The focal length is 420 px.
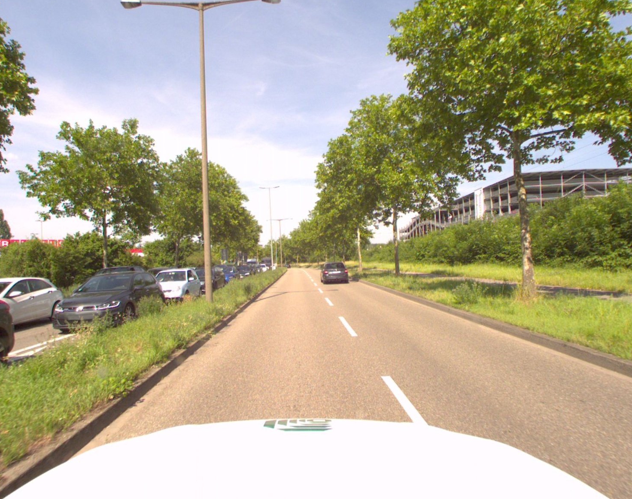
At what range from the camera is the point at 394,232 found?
85.7 feet

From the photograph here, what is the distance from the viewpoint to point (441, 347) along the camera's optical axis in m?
7.03

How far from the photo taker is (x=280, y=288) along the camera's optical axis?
23.2 m

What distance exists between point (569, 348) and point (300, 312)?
701 cm

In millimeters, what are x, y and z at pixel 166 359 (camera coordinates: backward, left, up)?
(-5891, 2189, -1588)

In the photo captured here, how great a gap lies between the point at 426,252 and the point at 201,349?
2059 inches

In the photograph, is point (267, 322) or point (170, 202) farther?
point (170, 202)

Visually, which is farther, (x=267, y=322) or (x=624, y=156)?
(x=624, y=156)

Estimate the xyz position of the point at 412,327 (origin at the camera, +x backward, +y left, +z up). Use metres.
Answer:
(-8.99, -2.02, -1.66)

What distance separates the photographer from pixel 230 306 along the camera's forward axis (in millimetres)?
11675

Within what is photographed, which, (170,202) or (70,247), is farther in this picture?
(170,202)

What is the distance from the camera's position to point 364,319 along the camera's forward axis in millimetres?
10537

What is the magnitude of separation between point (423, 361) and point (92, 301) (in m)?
7.79

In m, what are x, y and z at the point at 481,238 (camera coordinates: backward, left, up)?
(-38.55, -14.71, 0.92)

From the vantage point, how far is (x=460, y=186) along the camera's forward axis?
25395 mm

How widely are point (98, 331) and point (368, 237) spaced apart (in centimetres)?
5279

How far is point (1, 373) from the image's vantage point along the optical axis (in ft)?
14.4

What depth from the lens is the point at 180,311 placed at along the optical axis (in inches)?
403

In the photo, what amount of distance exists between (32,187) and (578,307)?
26.1 m

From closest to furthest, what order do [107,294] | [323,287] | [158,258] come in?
1. [107,294]
2. [323,287]
3. [158,258]

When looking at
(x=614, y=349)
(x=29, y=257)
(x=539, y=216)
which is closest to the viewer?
(x=614, y=349)

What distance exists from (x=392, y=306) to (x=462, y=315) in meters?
2.46

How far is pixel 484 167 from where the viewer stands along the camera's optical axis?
14.8m
